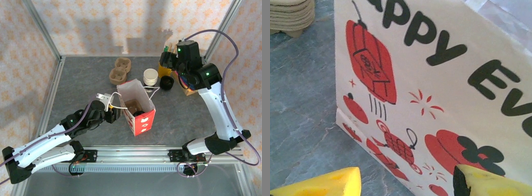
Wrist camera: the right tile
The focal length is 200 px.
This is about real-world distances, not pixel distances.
| d(point (x=379, y=128), point (x=365, y=180)) | 4.7 inches. |
| the table @ (x=288, y=112) depth estimate | 11.2 inches. |
| distance camera to the printed paper bag @ (x=447, y=81) | 3.9 inches. |
| estimated depth of point (x=500, y=50) | 3.0 inches. |
| point (x=319, y=61)/point (x=379, y=128) farther from lens | Point (x=319, y=61). |
